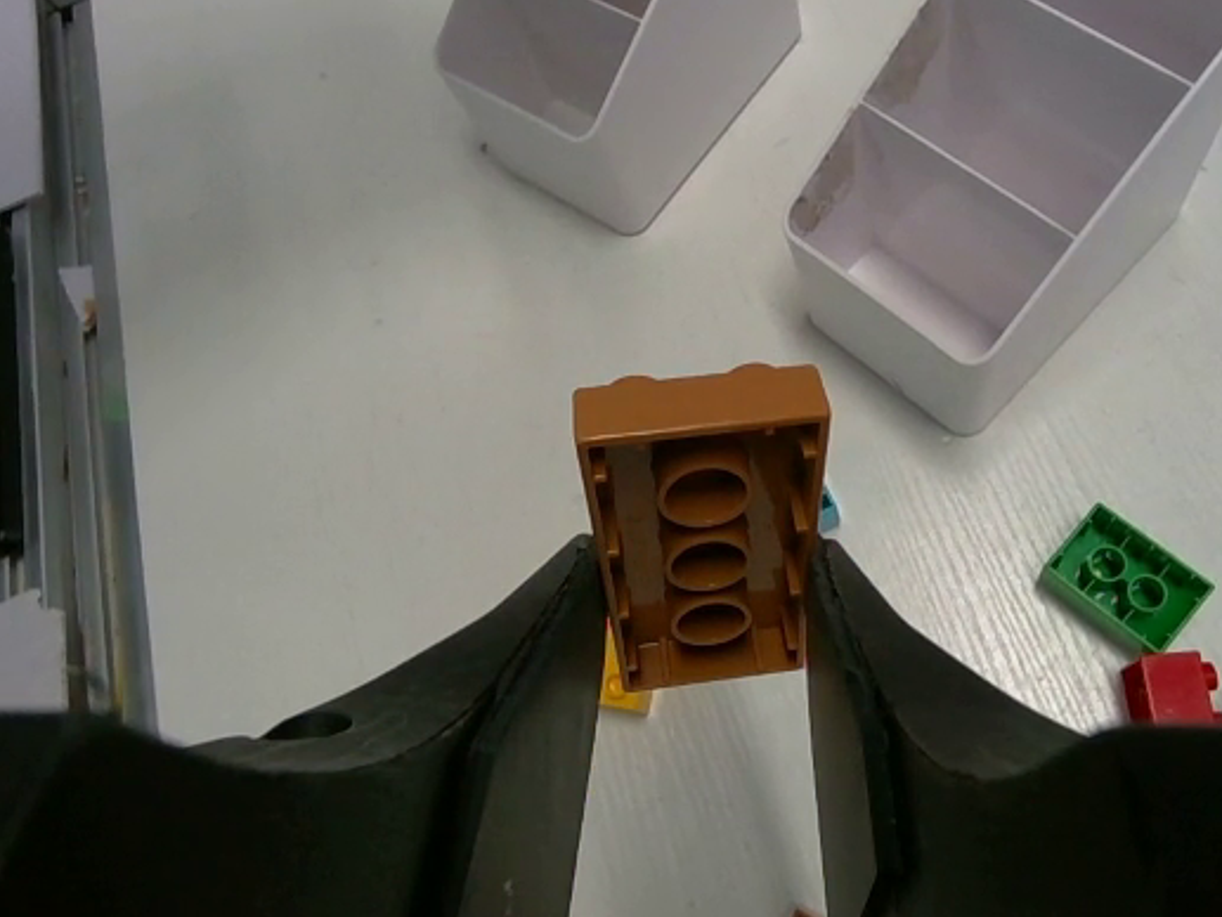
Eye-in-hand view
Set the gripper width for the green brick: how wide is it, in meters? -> approx. 0.048 m
